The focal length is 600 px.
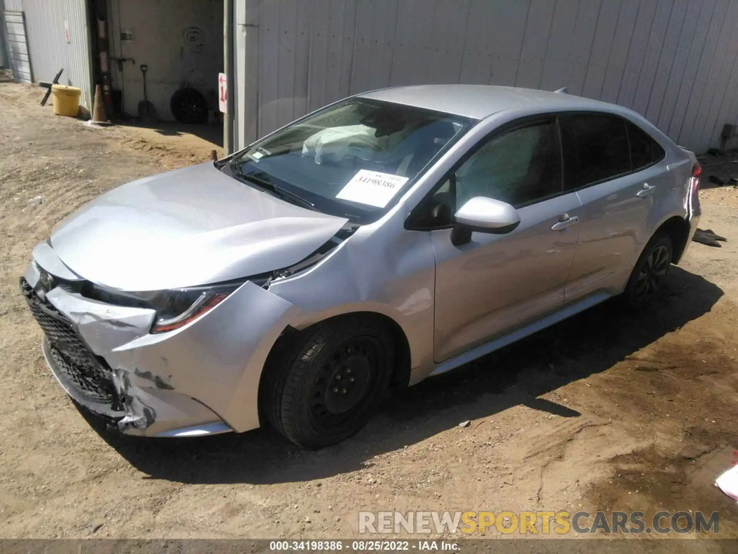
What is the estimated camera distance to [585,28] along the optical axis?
9.05m

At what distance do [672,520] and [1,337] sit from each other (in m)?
3.88

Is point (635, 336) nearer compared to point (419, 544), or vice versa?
point (419, 544)

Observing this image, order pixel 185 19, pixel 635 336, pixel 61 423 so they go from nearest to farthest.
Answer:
pixel 61 423 → pixel 635 336 → pixel 185 19

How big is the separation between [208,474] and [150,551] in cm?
47

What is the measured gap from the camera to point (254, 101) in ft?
21.3

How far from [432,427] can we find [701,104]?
36.0 ft

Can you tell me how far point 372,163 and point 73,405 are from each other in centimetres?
206

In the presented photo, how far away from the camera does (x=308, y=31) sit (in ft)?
21.5

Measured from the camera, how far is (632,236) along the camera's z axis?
421cm

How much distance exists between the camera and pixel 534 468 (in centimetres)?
302

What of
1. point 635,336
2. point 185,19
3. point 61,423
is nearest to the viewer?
point 61,423

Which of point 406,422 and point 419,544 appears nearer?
point 419,544

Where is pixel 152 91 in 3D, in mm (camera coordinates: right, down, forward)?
(-4135, -3534, 11469)

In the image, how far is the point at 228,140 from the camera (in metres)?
6.96

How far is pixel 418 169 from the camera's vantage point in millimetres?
3166

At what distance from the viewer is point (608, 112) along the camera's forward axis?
163 inches

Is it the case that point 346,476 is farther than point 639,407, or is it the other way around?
point 639,407

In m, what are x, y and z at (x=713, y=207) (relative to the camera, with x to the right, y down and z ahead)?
(4.88, -0.98, 8.52)

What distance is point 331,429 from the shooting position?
9.76ft

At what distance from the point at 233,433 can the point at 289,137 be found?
190 cm

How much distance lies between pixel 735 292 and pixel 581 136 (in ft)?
9.06

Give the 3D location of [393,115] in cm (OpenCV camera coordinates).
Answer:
(15, -97, 364)
